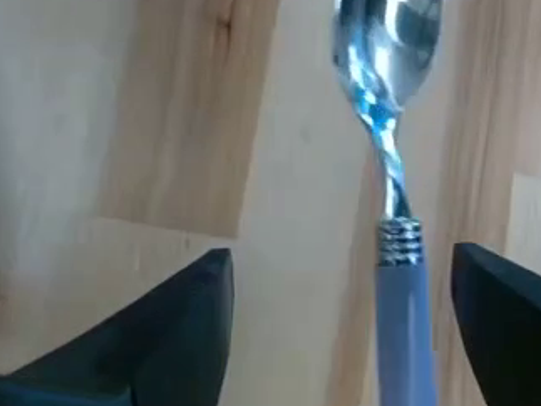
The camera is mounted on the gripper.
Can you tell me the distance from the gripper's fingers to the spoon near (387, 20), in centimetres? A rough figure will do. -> 5
